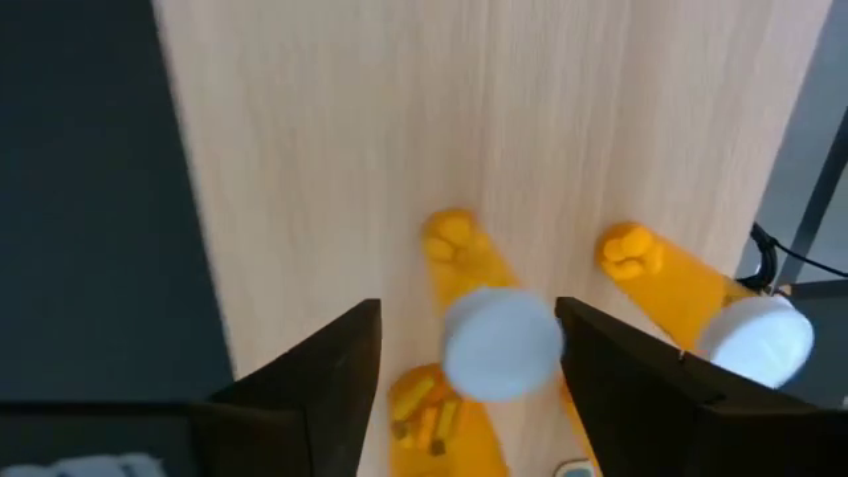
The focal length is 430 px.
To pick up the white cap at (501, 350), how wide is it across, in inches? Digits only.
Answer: 1.0
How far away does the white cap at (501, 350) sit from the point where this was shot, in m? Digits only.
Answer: 0.088
